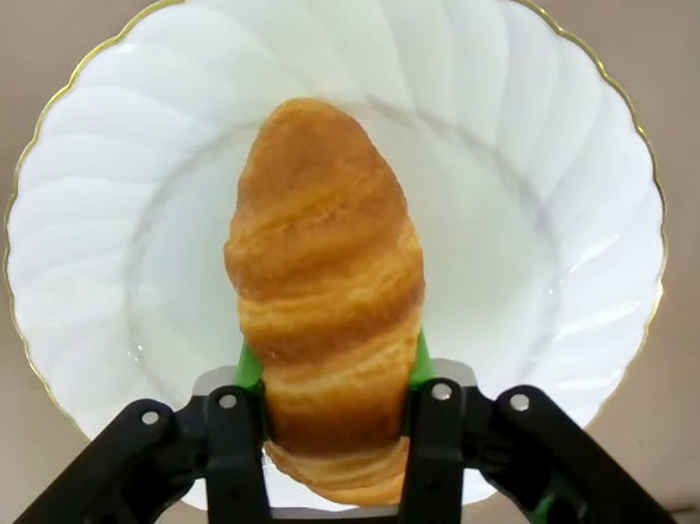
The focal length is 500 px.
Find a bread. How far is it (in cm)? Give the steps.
Pixel: (325, 275)
Endpoints: (237, 309), (424, 297)
Span in the image = sqrt((424 - 237)**2 + (309 - 297)**2) = 187 px
Physical span ~ 4.4 cm
Depth = focal length * physical span / span in the image = 500 * 4.4 / 187 = 11.8 cm
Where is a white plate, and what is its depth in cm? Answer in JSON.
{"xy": [516, 202], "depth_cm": 14.2}
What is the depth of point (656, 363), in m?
0.176
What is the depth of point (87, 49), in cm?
13.1
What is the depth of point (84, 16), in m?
0.128
